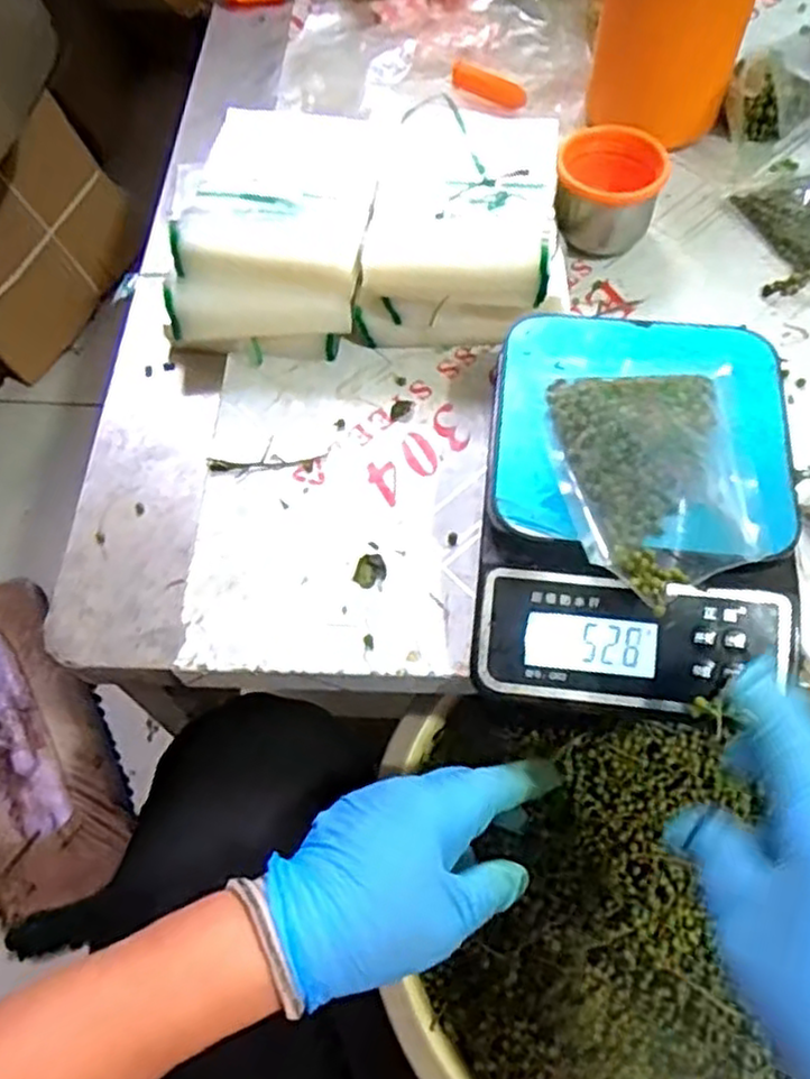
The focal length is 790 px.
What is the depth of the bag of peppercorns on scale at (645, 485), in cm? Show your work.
Edges: (600, 377), (662, 615)
Real span: about 11.6 cm
Apparent span = sqrt((662 - 600)^2 + (615 - 377)^2) = 246 px
Distance from the camera = focal length * real span / apparent span = 790 * 11.6 / 246 = 37.3 cm
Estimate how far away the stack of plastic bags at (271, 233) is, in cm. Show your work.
Edges: (260, 111), (260, 359)
Real span: about 15.9 cm
Apparent span = 359 - 111 = 248 px
Distance from the camera = focal length * real span / apparent span = 790 * 15.9 / 248 = 50.6 cm
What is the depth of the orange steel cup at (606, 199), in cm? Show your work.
Edges: (611, 125), (611, 258)
Real span: about 8.7 cm
Apparent span = 258 - 125 = 133 px
Distance from the camera = focal length * real span / apparent span = 790 * 8.7 / 133 = 51.7 cm
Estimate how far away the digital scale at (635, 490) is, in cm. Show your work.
Edges: (635, 320), (635, 709)
Real span: about 20.1 cm
Apparent span = 709 - 320 = 389 px
Distance from the camera = focal length * real span / apparent span = 790 * 20.1 / 389 = 40.8 cm
